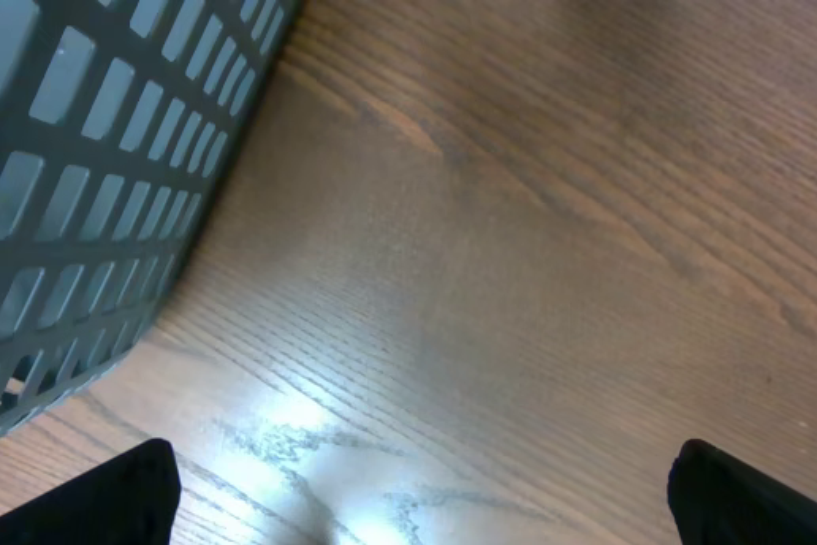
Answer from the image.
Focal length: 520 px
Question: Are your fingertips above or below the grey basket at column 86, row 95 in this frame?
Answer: below

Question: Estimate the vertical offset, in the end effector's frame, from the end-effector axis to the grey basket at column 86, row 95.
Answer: 0.056 metres up

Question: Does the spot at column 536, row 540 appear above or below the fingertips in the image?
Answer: below

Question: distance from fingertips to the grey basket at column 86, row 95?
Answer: about 0.144 metres

